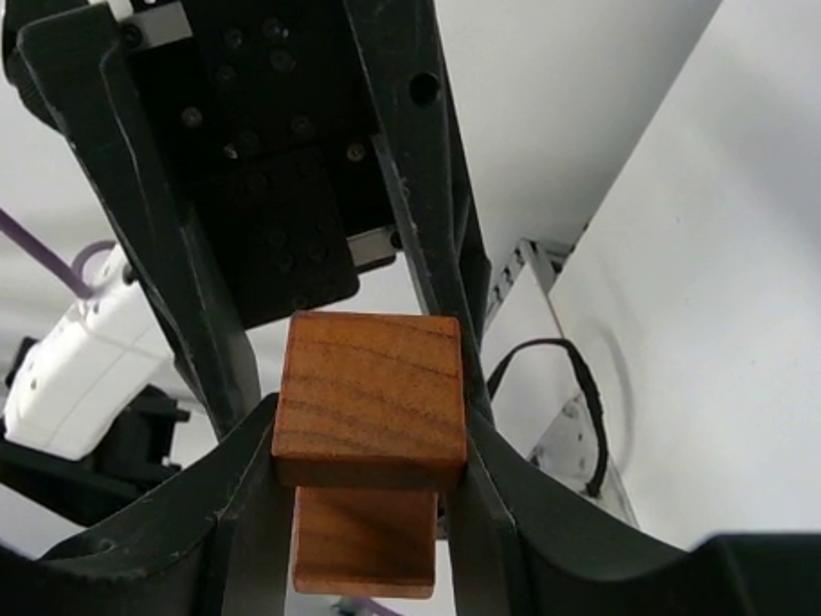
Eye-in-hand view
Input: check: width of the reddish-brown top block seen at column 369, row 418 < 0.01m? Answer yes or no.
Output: No.
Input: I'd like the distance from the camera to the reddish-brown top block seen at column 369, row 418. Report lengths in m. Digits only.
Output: 0.11
